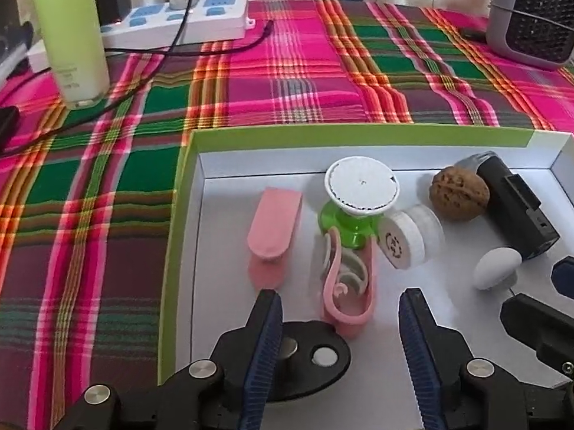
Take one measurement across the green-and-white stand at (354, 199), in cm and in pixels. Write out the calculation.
Real size: about 2.8 cm
Endpoints: (324, 181), (380, 215)
Size in pixels = sqrt((380 - 324)^2 + (215 - 181)^2) = 66 px
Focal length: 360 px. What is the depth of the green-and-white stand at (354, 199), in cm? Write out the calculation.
Depth = focal length * real size / size in pixels = 360 * 2.8 / 66 = 15.3 cm
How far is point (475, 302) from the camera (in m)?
0.163
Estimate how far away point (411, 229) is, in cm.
15.3
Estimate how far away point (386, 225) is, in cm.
16.4
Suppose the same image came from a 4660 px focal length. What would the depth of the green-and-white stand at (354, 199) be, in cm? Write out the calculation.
Depth = focal length * real size / size in pixels = 4660 * 2.8 / 66 = 197.7 cm
